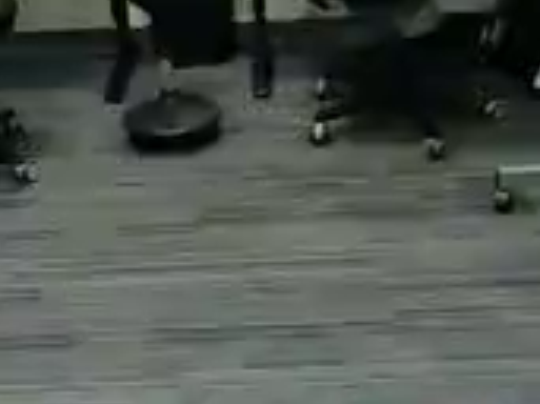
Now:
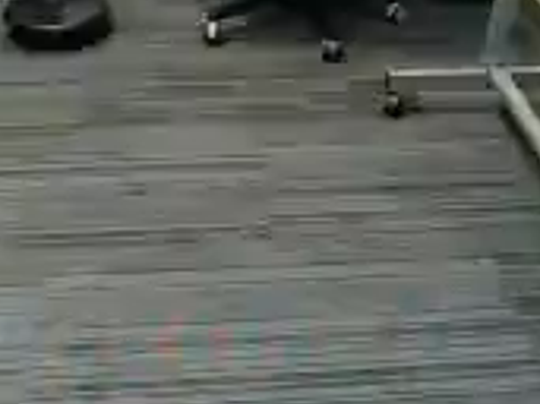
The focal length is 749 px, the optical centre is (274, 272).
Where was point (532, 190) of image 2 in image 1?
out of view
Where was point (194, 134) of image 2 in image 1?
[309, 230]
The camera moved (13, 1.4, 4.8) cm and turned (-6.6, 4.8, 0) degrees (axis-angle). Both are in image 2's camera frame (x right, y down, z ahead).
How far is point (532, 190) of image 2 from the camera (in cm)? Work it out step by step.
Same point in image 1: out of view, so can't triangulate
Depth ≈ 170.5 cm
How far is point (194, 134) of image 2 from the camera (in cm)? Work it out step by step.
Same point in image 1: (309, 230)
Lens distortion: small
Without the rotation = (309, 230) rotated by (6.6, -4.8, 0) degrees = (246, 142)
Disparity in x = 246 - 194 = 52 px
Pixels from centre = 246 - 274 = -28 px
Depth = (focal length × move right - pixels from centre × move ahead) / disparity = (749 × 13 - (-28) × 4.8) / 52 = (9737 - (-134.4)) / 52 = 9871.4 / 52 = 189.8 cm
